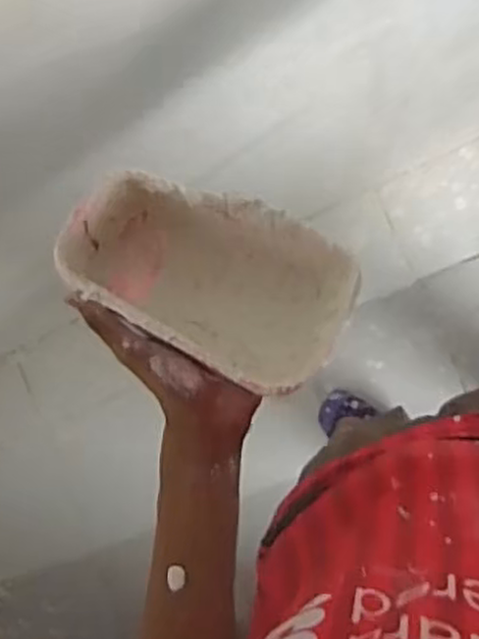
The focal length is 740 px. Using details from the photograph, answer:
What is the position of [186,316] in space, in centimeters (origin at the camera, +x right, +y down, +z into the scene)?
(-3.8, -0.2, 53.4)

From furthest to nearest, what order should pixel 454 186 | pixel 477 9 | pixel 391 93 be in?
pixel 454 186, pixel 391 93, pixel 477 9

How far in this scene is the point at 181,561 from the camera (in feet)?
1.627

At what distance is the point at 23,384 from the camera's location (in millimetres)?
1683

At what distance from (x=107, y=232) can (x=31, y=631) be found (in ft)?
5.200

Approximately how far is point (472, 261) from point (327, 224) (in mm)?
322

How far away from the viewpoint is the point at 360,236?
1.549 meters

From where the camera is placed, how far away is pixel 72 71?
67.8cm

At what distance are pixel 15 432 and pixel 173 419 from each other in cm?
131.0

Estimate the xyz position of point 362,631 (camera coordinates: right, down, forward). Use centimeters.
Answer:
(5.8, 14.9, 35.5)

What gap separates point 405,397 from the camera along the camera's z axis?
1552 millimetres

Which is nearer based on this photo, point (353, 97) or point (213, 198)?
point (213, 198)

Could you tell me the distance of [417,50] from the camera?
0.978m

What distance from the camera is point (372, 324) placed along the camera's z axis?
1565 millimetres

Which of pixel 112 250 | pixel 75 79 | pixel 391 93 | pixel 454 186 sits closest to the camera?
pixel 112 250

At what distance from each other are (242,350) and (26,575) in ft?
4.918

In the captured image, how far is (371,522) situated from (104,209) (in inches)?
10.75

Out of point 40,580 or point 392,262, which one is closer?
point 392,262

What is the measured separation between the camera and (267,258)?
1.725 ft

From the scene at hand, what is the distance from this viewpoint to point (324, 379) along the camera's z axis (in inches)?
62.71

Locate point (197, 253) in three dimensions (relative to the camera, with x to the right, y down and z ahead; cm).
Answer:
(-3.0, -4.7, 52.9)

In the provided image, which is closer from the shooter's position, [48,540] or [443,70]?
[443,70]

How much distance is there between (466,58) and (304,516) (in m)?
0.804
